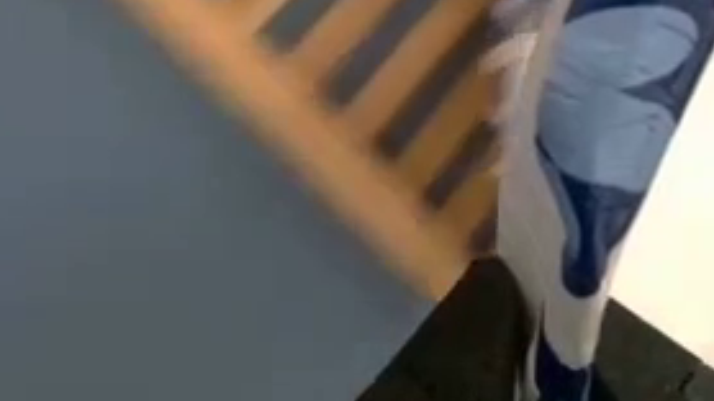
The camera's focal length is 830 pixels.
- Which has the lower depth value, the surface at column 494, row 366 or the surface at column 247, row 32?
- The surface at column 494, row 366
- Let me know the depth of the surface at column 55, row 322.
- 24.2cm
- Report the depth value at the surface at column 160, row 181.
- 25.0cm
